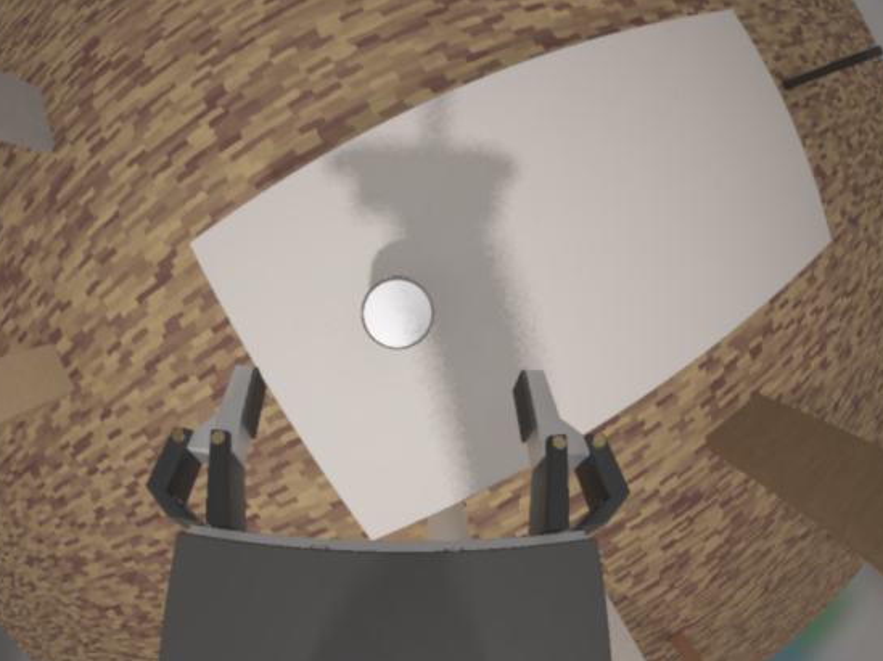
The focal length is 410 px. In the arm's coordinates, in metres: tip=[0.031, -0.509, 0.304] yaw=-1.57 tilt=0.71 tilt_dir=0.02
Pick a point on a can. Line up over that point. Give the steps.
Can: at (398, 312)
Spot straight below the gripper: (394, 311)
Error right in the image ≈ 0.004 m
Error up in the image ≈ -0.002 m
Image right, in the arm's axes = (cos(yaw), sin(yaw)) = (cos(-1.57), sin(-1.57)) = (0.001, -1.000)
Image up, in the arm's axes = (-sin(yaw), cos(yaw)) = (1.000, 0.001)
Move = error right · image right + error up · image up = 0.004 · (0.001, -1.000) + (-0.002) · (1.000, 0.001) = (-0.002, -0.004) m
New position = tip + move = (0.031, -0.509) + (-0.002, -0.004) = (0.029, -0.513) m
Distance to move = √((-0.002)² + (-0.004)²) = 0.004 m
Lined up before the move (within 0.02 m)? 0.004 < 0.02, so yes
